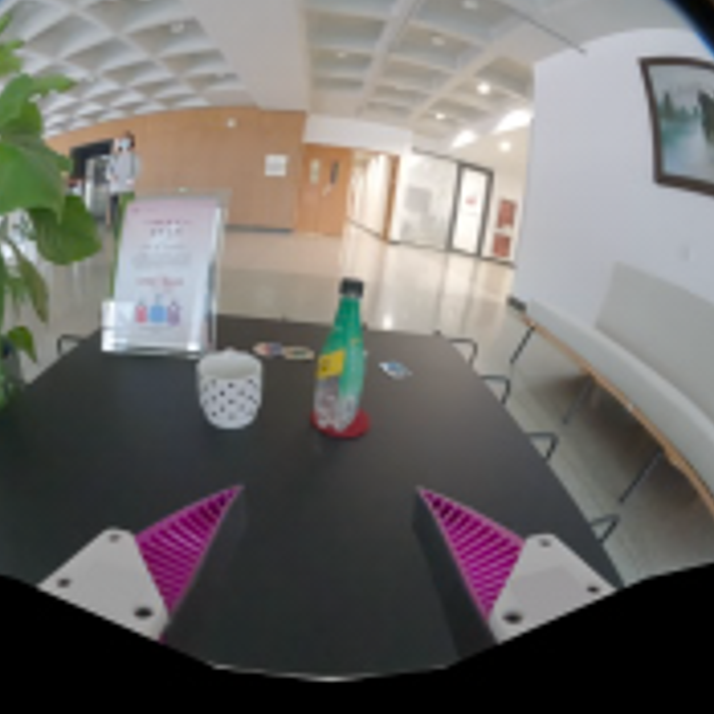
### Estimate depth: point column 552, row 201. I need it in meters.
It's about 2.728 m away.

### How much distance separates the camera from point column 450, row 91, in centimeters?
Roughly 437.7 cm.

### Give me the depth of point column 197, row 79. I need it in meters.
Point column 197, row 79 sits about 4.168 m away.

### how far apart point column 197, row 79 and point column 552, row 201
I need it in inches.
roughly 225.6 in

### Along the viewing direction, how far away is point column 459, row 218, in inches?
Maybe 249.7 in.

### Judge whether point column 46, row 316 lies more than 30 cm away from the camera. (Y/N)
Y

